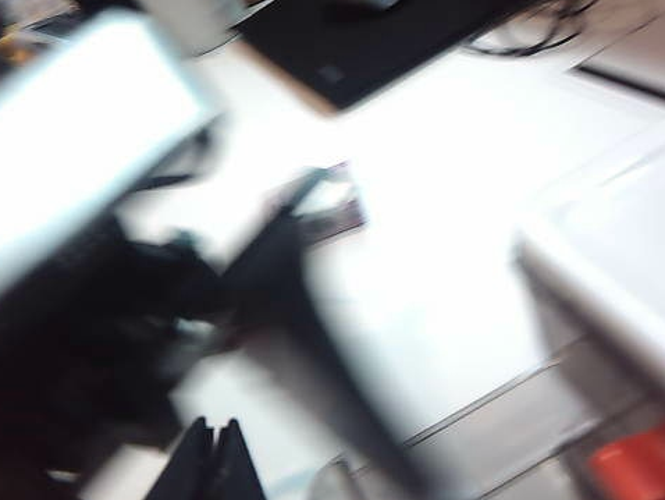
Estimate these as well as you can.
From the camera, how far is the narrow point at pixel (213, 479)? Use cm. 8.9 cm
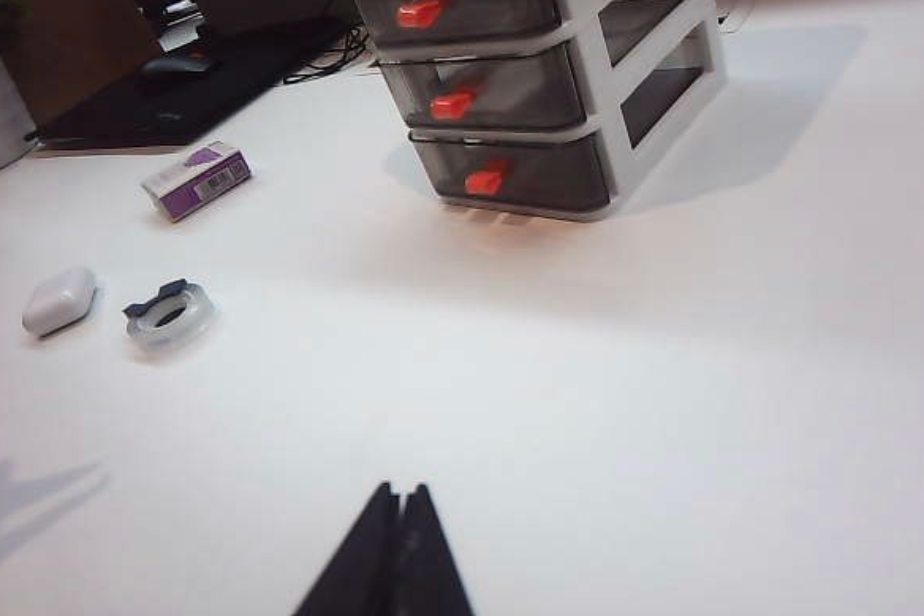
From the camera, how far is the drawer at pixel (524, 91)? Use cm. 35.8 cm
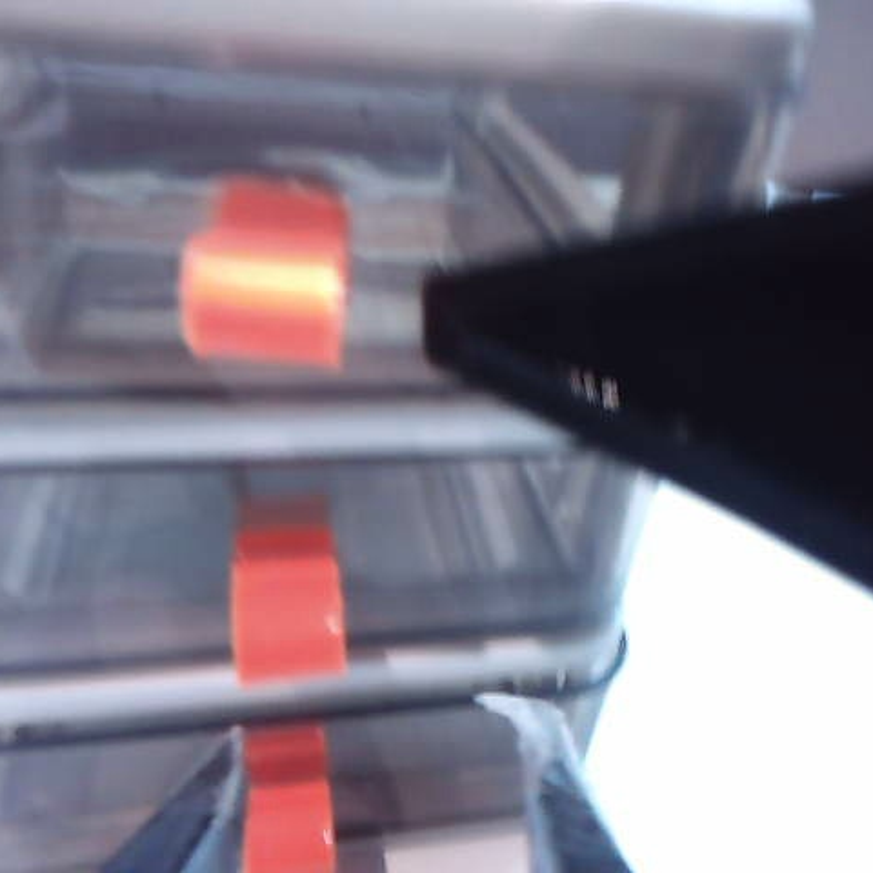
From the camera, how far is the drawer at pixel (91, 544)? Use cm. 12.6 cm
